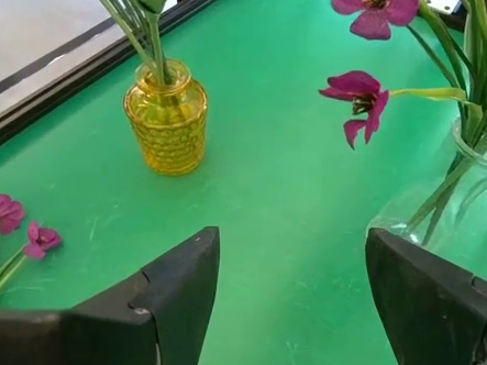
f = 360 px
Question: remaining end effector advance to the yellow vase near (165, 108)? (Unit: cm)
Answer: Roughly 19.9 centimeters ahead of the tips.

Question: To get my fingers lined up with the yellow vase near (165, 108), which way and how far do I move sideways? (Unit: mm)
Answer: Just about 81 millimeters left.

